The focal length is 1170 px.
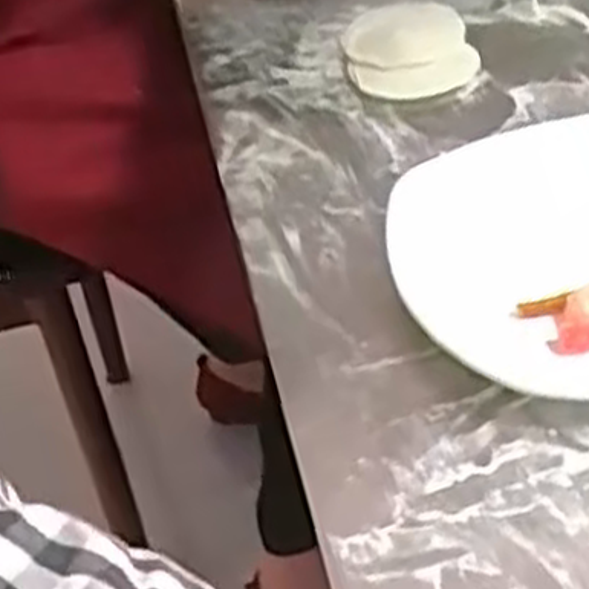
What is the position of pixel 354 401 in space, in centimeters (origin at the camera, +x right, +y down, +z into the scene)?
(2.3, 4.1, 45.2)

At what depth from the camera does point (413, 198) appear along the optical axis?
51.8 centimetres

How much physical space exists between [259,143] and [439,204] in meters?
0.137

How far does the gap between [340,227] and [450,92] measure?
121 mm

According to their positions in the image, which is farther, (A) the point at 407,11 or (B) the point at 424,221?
(A) the point at 407,11

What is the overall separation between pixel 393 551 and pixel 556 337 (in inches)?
4.24

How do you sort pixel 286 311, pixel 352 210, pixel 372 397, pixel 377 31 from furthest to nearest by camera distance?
pixel 377 31
pixel 352 210
pixel 286 311
pixel 372 397

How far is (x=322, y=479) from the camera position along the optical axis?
427 mm

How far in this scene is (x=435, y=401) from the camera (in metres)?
0.438

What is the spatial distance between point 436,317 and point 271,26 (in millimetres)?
307

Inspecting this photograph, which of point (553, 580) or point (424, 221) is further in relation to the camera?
point (424, 221)

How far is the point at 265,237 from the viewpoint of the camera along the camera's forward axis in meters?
0.541

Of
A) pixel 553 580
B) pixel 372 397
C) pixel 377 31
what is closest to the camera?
pixel 553 580

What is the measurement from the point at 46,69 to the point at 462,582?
1.997ft

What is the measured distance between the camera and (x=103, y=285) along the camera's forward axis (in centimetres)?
121.6

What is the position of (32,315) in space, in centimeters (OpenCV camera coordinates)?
(-19.2, 1.6, 89.3)

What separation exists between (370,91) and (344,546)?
31.0 centimetres

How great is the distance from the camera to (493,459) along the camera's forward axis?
411mm

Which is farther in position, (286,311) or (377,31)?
(377,31)

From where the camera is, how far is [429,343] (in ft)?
1.518

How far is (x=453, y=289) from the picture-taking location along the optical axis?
0.464m

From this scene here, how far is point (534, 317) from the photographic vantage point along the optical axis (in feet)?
1.477

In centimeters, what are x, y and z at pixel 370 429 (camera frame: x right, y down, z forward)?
(2.8, 5.0, 43.5)
